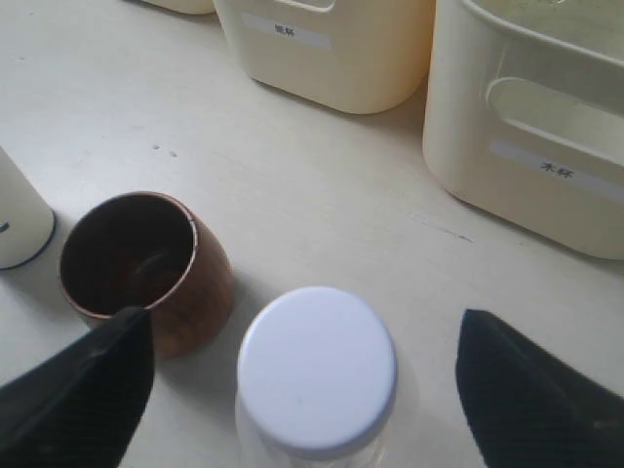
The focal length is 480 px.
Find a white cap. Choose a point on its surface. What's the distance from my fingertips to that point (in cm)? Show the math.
Where the fingertips would meet: pixel (308, 341), depth ≈ 12.0 cm
White cap: pixel (319, 367), depth ≈ 11.5 cm
Forward = object depth − fingertip depth = 11.5 − 12.0 = -0.5 cm
Right of the fingertips ≈ 0.3 cm
Down from the fingertips ≈ 0.5 cm
Distance = √(forward² + right² + down²) = √((-0.5)² + 0.3² + 0.5²) = 0.8 cm
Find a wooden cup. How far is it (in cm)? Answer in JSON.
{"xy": [147, 268], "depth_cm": 27.4}
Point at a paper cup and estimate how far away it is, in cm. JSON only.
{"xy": [15, 222], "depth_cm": 28.7}
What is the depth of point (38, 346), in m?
0.287
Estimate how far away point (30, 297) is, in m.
0.304
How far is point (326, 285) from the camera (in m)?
0.292
